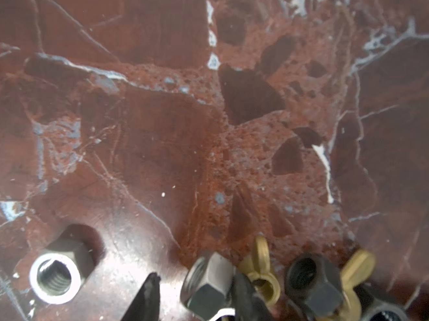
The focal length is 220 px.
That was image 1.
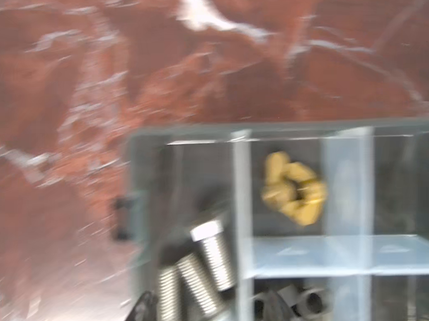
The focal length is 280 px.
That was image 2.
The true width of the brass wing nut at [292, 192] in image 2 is 4.6 centimeters.
